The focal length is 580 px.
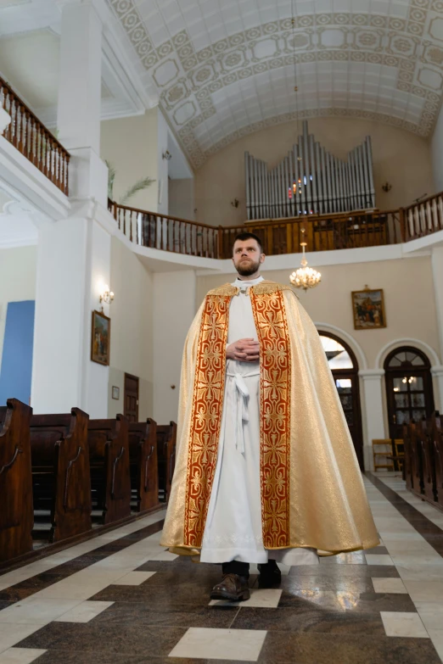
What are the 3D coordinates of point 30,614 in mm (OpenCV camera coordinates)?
(-778, 1154, 2385)

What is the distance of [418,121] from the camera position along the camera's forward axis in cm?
1529

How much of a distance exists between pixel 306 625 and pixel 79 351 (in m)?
7.24

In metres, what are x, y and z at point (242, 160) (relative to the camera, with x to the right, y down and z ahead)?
(0.60, -4.92, 16.77)

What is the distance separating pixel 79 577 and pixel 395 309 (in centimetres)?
1076

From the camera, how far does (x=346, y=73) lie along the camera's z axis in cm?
1477

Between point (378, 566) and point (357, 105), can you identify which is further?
point (357, 105)

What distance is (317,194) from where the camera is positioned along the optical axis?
15.3 meters

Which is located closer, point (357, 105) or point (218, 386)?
point (218, 386)

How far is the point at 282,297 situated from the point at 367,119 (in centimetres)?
1470

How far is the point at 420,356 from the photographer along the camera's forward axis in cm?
1261

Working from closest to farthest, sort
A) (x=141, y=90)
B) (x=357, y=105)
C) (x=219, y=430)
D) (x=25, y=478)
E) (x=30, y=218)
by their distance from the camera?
(x=219, y=430)
(x=25, y=478)
(x=30, y=218)
(x=141, y=90)
(x=357, y=105)

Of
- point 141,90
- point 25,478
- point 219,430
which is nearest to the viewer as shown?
point 219,430

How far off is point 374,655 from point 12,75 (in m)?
13.3

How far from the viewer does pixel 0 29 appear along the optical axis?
35.4 ft

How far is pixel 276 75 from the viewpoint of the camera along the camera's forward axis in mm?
14867

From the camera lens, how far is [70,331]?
9000 millimetres

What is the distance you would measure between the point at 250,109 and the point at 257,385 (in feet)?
47.6

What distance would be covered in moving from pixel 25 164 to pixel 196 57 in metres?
6.96

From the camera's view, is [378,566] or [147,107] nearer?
[378,566]

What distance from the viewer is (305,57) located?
14273mm

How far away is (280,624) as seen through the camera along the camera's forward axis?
217 cm

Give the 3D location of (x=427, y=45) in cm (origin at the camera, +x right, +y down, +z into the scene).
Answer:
(450, -627, 1277)
